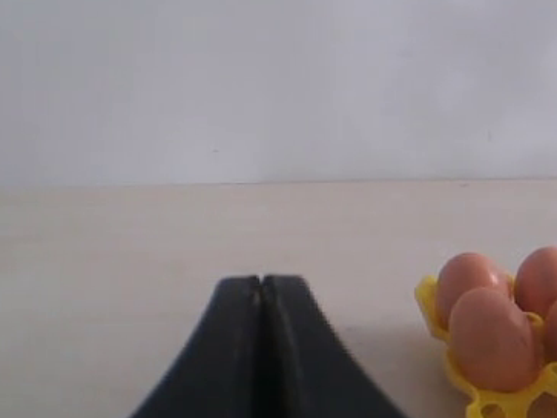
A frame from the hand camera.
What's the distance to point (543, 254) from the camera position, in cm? 46.3 cm.
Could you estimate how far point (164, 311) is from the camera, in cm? About 52.3 cm from the camera.
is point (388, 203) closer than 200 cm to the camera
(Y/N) Y
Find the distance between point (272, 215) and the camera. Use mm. Somewhere near 667 mm.
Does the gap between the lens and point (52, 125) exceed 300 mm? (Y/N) Y
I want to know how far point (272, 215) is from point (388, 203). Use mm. Roughly 109 mm.
